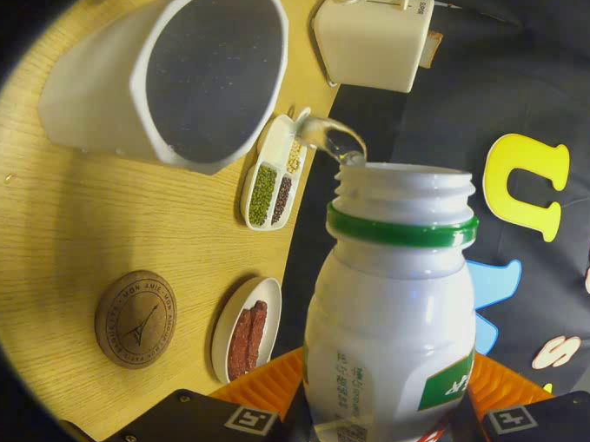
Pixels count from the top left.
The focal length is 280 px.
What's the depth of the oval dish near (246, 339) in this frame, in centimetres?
34.4

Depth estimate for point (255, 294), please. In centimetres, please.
37.3

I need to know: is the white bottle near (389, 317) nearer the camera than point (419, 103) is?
yep

